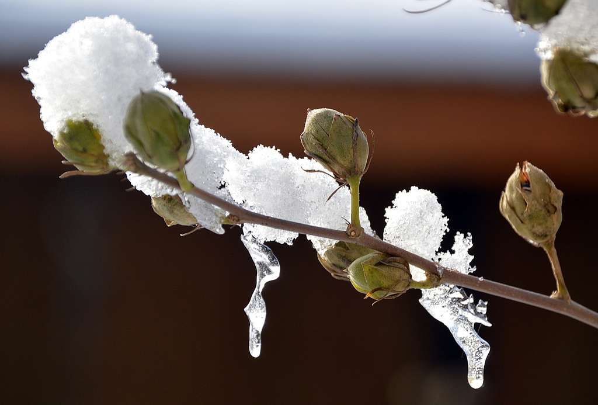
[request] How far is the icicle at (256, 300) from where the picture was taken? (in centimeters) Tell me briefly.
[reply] Estimated at 22.5 centimeters.
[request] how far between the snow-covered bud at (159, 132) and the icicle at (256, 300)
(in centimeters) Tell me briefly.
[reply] About 6.4 centimeters.
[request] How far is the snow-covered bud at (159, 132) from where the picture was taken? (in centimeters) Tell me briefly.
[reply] Roughly 18.3 centimeters.
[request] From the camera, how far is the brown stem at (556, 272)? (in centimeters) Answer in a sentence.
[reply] It's roughly 24.0 centimeters from the lens.
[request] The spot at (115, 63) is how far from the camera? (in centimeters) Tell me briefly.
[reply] 18.5 centimeters or so.
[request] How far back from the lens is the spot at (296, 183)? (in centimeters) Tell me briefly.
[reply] Somewhere near 23.2 centimeters.
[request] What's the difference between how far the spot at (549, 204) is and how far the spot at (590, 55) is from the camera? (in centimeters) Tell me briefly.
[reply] 3.5 centimeters farther.
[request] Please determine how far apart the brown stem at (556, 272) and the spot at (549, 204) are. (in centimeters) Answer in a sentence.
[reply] They're about 2.1 centimeters apart.
